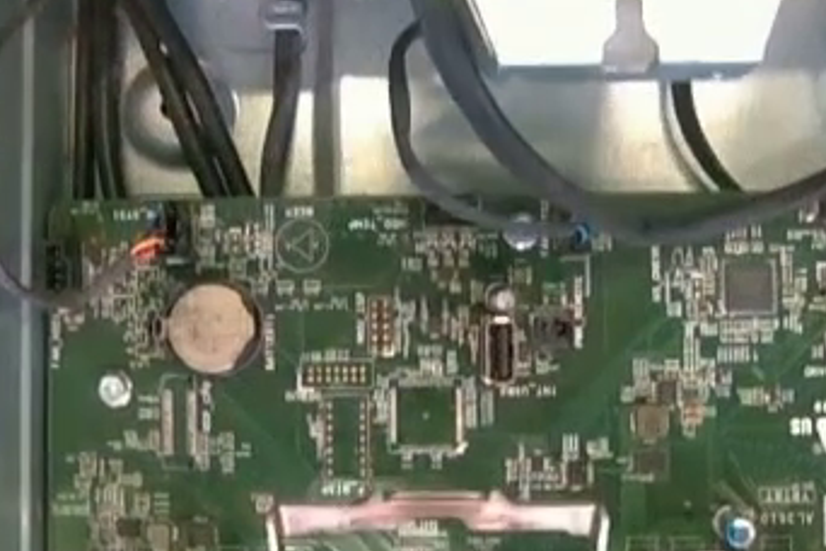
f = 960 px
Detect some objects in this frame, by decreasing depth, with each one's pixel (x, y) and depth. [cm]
- black cable: [689, 129], 22.3 cm
- black cable: [419, 175], 21.7 cm

